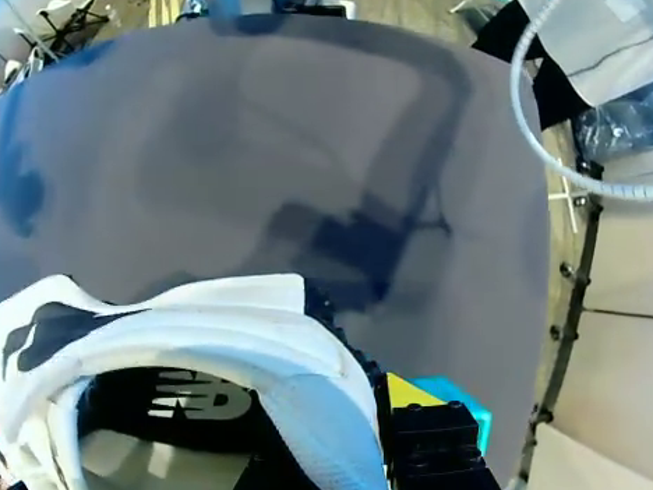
Operator: For this image, determine the depth of the spot at column 483, row 70. Answer in centimetres. Number only.
Robot: 47.5
Operator: For this image, determine the depth of the spot at column 279, row 214. Answer in centimetres. Number only.
Robot: 41.8
Operator: For this image, determine the depth of the spot at column 529, row 263. Answer in centimetres. Number only.
Robot: 44.5
Operator: For this image, determine the depth of the spot at column 576, row 277. Answer in centimetres. Number only.
Robot: 123.3
